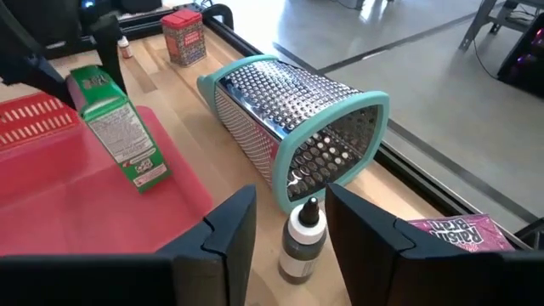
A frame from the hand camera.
(1) The small grey bottle at pixel 302,242 closer than 20 cm to the fingertips? (yes/no)
Solution: yes
(2) Where's the cheese grater at pixel 297,120 relative to the claw, left or right? Tell me briefly.
Solution: Right, that's it.
(3) From the tips of the fingers, how far forward along the approach axis is the cheese grater at pixel 297,120? Tell me briefly.
Solution: Around 15.2 cm forward.
